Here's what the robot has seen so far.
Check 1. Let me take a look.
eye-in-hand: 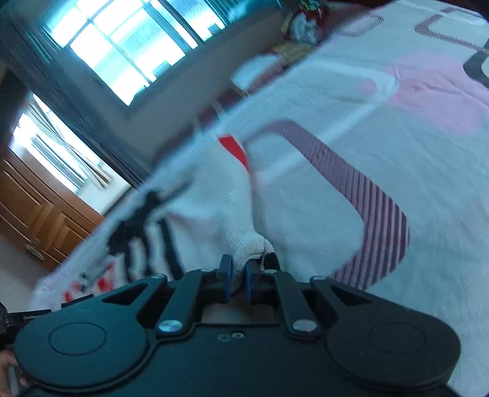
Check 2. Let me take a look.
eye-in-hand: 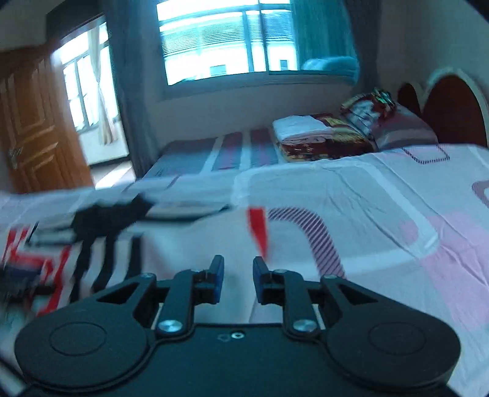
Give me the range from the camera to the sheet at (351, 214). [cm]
27.1 centimetres
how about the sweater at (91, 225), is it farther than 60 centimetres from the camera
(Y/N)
N
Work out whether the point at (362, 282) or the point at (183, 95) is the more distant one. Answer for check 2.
the point at (183, 95)
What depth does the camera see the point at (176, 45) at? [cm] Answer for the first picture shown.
146.1 centimetres
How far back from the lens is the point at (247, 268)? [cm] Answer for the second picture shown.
20.5 centimetres
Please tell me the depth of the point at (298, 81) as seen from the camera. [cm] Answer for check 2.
158.9 centimetres
